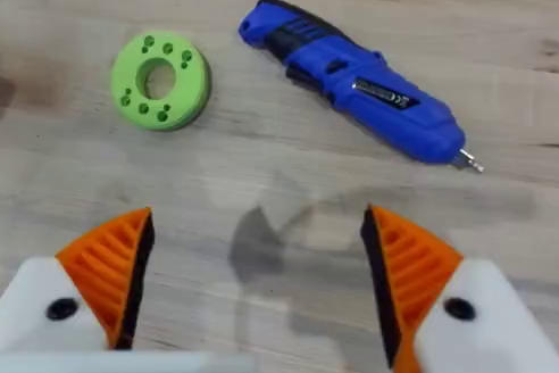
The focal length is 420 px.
the bright green disc width across: 8.9 centimetres
